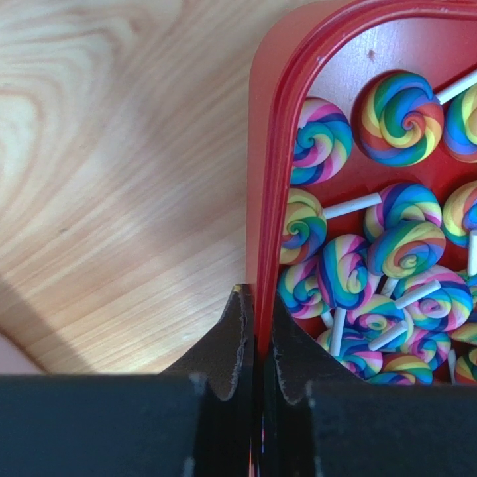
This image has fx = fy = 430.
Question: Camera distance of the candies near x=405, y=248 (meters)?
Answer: 0.146 meters.

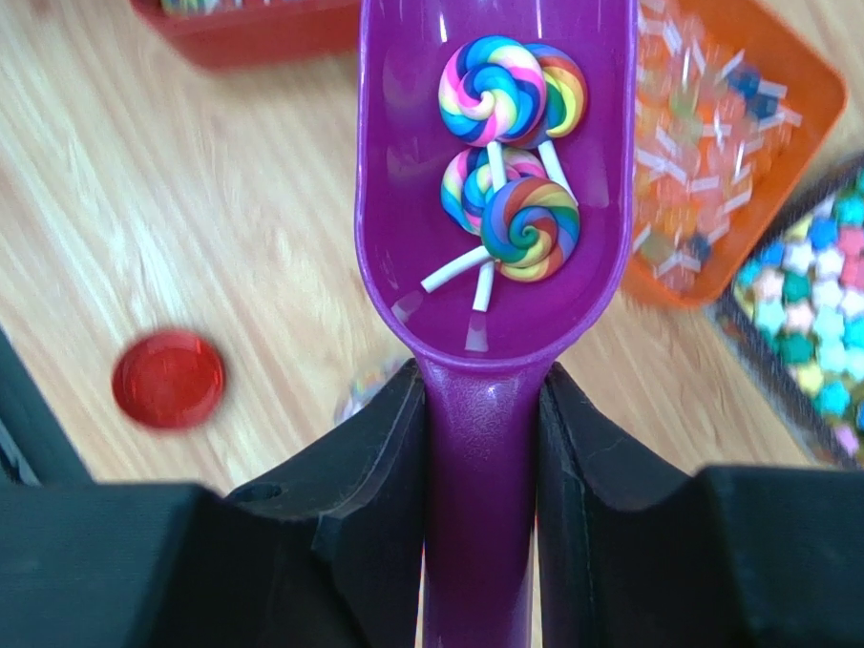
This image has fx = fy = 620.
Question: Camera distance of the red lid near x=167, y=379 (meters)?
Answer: 0.379 meters.

